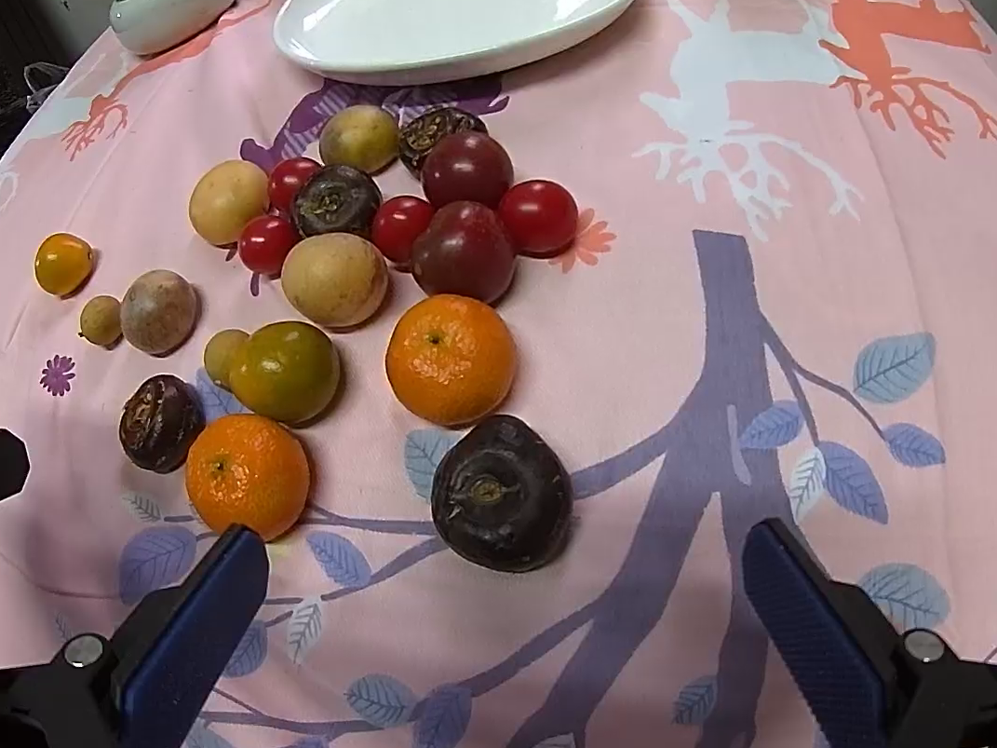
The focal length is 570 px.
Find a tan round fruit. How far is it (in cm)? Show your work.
Location: (336, 278)
Opposite edges: (314, 320), (356, 235)
Span in pixels = sqrt((356 - 314)^2 + (320 - 235)^2) = 95 px
Real span: about 3.6 cm
Distance from the camera = focal length * real span / span in pixels = 570 * 3.6 / 95 = 21.6 cm
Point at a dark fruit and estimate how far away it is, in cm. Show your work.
Location: (502, 493)
Opposite edges: (453, 447), (555, 557)
Span in pixels = sqrt((555 - 453)^2 + (557 - 447)^2) = 150 px
Real span: about 4.8 cm
Distance from the camera = focal length * real span / span in pixels = 570 * 4.8 / 150 = 18.2 cm
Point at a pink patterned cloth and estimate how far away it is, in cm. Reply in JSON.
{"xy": [848, 291], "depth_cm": 20.5}
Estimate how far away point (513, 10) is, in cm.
32.5
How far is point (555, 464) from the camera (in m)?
0.176
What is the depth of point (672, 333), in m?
0.210
